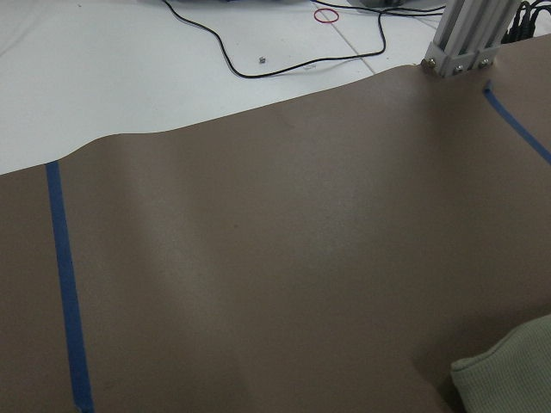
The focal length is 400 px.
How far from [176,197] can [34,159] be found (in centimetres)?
26.0

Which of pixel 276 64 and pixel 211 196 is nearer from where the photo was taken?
pixel 211 196

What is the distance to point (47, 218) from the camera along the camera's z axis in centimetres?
29.8

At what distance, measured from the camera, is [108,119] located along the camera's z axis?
0.51 m

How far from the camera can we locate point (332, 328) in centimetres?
25.6

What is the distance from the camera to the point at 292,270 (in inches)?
11.00

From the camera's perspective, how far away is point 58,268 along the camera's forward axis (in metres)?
0.28

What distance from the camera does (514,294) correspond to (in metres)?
0.27

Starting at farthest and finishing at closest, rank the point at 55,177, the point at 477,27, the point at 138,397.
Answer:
the point at 477,27 > the point at 55,177 > the point at 138,397

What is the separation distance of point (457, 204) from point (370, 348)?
139 mm

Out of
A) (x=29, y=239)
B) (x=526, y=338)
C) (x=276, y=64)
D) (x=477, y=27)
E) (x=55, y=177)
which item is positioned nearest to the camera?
(x=526, y=338)

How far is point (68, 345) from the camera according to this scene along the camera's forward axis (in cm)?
24.7

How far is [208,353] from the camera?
0.25m

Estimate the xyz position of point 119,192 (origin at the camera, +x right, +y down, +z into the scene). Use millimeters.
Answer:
(-123, -13, 314)

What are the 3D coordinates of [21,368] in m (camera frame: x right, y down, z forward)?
(-0.153, 0.096, 0.238)

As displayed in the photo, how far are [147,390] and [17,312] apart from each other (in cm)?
10.3

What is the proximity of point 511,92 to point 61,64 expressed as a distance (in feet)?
1.88

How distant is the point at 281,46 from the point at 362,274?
0.44 m

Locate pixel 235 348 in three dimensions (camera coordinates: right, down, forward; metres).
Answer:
(-0.025, 0.086, 0.248)

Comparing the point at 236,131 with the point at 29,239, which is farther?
the point at 236,131

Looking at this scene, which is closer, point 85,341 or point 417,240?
point 85,341

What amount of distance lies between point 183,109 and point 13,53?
28.6 centimetres

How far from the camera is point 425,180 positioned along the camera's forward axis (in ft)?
1.08
